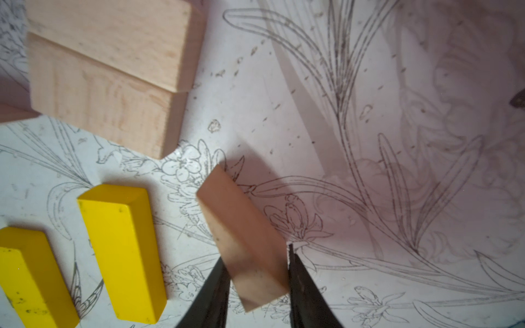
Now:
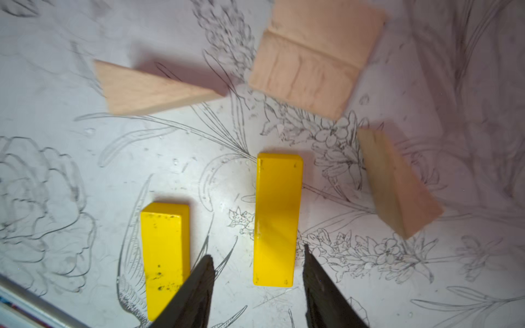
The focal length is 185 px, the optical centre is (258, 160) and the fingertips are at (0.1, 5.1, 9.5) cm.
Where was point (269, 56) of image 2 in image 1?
[44, 71]
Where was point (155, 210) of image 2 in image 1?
[5, 238]
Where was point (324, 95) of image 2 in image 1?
[132, 127]
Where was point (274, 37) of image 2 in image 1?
[42, 44]
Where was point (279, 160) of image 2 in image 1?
[100, 203]
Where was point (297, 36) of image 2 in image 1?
[72, 43]
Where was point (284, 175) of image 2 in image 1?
[111, 219]
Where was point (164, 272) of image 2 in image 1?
[25, 298]
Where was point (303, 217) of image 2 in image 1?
[169, 253]
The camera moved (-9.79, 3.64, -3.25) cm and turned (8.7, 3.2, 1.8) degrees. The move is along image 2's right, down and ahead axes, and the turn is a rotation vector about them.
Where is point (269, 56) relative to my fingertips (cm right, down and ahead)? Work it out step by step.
In image 1: (44, 71)
Lens distortion: small
Without the rotation = (44, 71) rotated by (-8.7, -3.2, -1.8) degrees = (30, 106)
Shift in x = 30 - 269 = -239 px
Pixels from centre = 30 - 258 = -228 px
Depth = (focal length × move right - pixels from centre × move ahead) / shift = (185 × (-9.79) - (-228) × (-3.25)) / (-239) = (-1811.15 - 741) / (-239) = -2552.15 / (-239) = 10.7 cm
Right of the camera ≈ 0.6 cm
Down from the camera ≈ -5.6 cm
Offset = (right, down, depth) - fingertips = (0.6, -5.6, 10.7) - (0.1, 5.1, 9.5) = (0.5, -10.7, 1.2) cm
Would the fingertips close on that exact spot? no
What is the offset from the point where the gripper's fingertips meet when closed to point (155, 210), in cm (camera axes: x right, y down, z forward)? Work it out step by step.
In image 1: (5, 238)
Lens distortion: small
Without the rotation = (5, 238) rotated by (-8.7, -3.2, -1.8) degrees = (-49, 293)
Shift in x = -49 - 155 = -204 px
Pixels from centre = -49 - 258 = -307 px
Depth = (focal length × move right - pixels from centre × move ahead) / shift = (185 × (-9.79) - (-307) × (-3.25)) / (-204) = (-1811.15 - 997.75) / (-204) = -2808.9 / (-204) = 13.8 cm
Right of the camera ≈ -7.7 cm
Down from the camera ≈ 3.5 cm
Offset = (right, down, depth) - fingertips = (-7.7, 3.5, 13.8) - (0.1, 5.1, 9.5) = (-7.8, -1.6, 4.3) cm
Would the fingertips close on that exact spot? no
